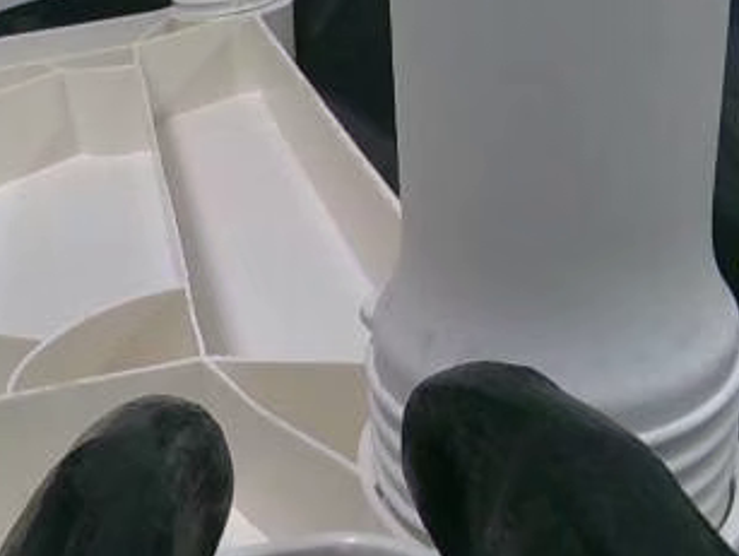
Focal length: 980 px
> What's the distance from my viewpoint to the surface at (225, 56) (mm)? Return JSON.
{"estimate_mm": 372}
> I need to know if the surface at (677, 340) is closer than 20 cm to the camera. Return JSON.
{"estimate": true}
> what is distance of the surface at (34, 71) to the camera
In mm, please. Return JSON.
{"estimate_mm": 342}
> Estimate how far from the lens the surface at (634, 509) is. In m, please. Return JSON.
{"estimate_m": 0.070}
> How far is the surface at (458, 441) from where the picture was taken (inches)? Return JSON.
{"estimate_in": 3.4}
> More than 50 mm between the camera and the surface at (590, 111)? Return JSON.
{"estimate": true}
